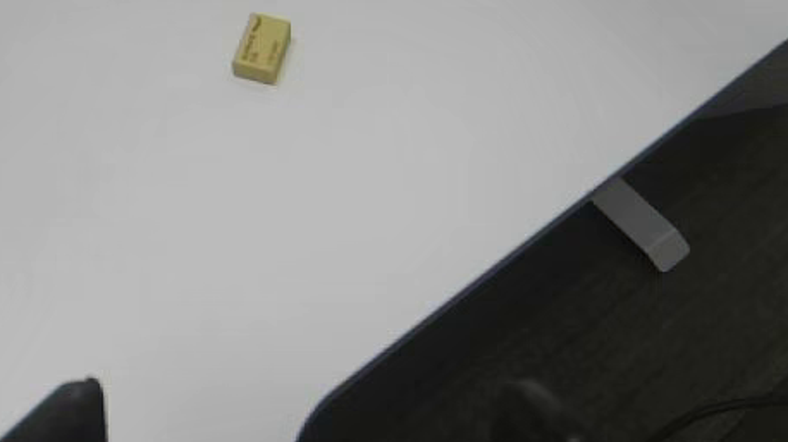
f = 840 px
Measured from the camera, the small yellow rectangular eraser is 399 millimetres away.
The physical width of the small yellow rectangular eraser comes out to 22 millimetres.
